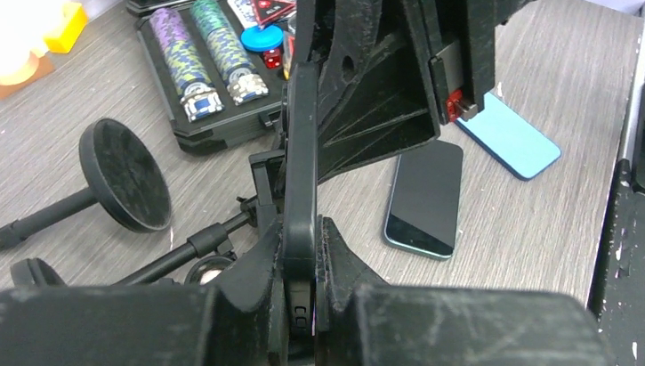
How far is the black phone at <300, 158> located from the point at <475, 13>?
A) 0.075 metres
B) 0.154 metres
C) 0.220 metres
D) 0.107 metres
A) 0.075 metres

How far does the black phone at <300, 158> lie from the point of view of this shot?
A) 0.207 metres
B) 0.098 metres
B) 0.098 metres

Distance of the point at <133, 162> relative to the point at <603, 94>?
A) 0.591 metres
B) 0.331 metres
A) 0.591 metres

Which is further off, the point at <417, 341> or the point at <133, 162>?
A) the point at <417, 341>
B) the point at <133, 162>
B) the point at <133, 162>

